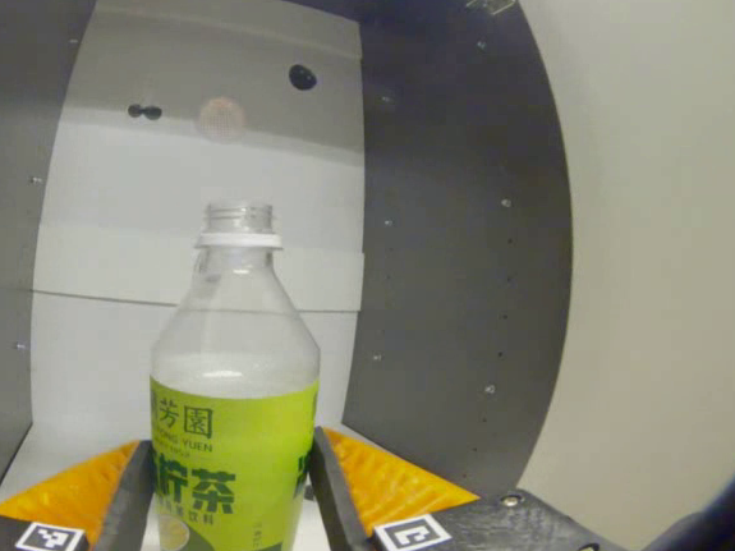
When you look at this picture and think about how far things are from the camera, which would you say is nearer, pixel (538, 45) or pixel (409, 389)?
=> pixel (538, 45)
dist pixel (223, 86) to pixel (340, 18)? (in m) No need to be exact.
=> 0.25
Tell me which of pixel (223, 86) and pixel (205, 399) is more distant from the lens.
=> pixel (223, 86)
What's the z-distance of pixel (184, 169) from the camera? (in m) No need to be exact.
=> 0.37
Distance of pixel (340, 18) from the lens? (in m) No need to be exact.
=> 0.49
Tell me the distance from the viewpoint to pixel (523, 435). (in m) No need to be exact.
=> 0.27
How far is pixel (205, 399) away from pixel (184, 169)? (in m) No need to be exact.
=> 0.34
